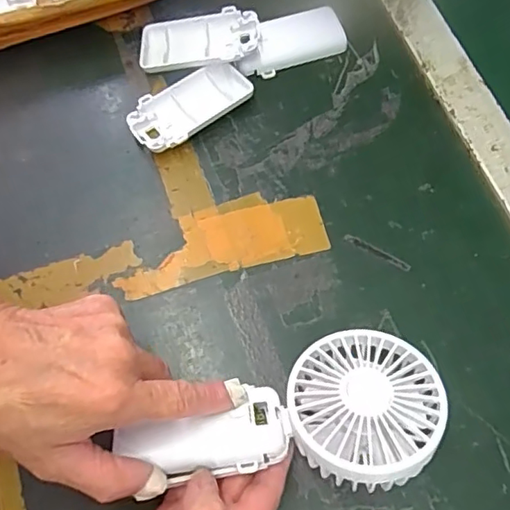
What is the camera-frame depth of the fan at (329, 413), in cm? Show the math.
Edges: (115, 432), (444, 436)
Actual size parallel to the image plane ≈ 18.4 cm
Apparent size = √((444 - 115)² + (436 - 432)²) = 329 px
Focal length ≈ 550 px
Distance = focal length × actual size / apparent size = 550 × 18.4 / 329 = 30.8 cm
